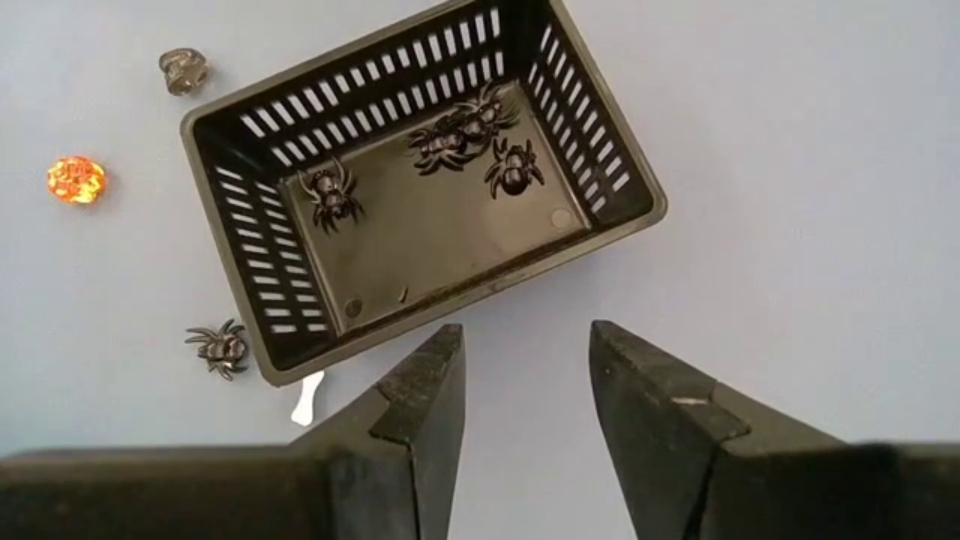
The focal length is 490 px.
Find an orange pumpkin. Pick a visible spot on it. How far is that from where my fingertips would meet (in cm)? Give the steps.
Where the fingertips would meet: at (524, 353), depth ≈ 10.9 cm
Orange pumpkin: at (75, 179), depth ≈ 23.8 cm
Forward = object depth - fingertip depth = 23.8 - 10.9 = 12.9 cm
Right of the fingertips ≈ -20.8 cm
Down from the fingertips ≈ -6.3 cm
Straight-line distance = sqrt(forward^2 + right^2 + down^2) = sqrt(12.9^2 + (-20.8)^2 + (-6.3)^2) = 25.3 cm
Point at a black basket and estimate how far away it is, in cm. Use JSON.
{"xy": [609, 165], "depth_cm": 19.1}
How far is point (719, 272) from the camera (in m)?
0.22
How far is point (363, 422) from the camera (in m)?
0.06
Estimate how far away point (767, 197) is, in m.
0.23
